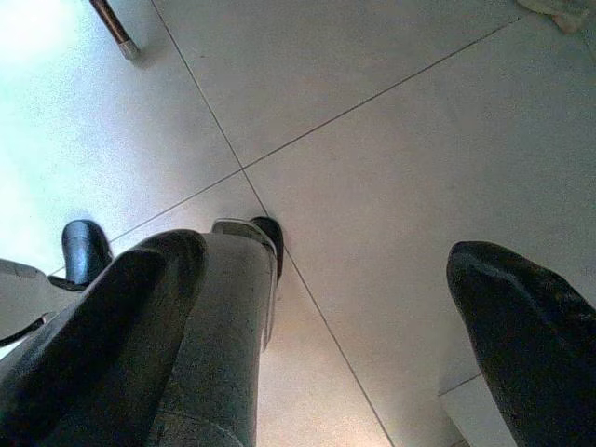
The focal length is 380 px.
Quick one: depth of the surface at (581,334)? Around 6.0 cm
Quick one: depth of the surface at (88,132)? Around 60.0 cm
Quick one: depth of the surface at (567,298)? Around 6.6 cm
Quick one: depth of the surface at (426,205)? Around 60.5 cm
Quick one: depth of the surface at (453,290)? Around 9.8 cm
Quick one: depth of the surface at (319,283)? Around 61.0 cm
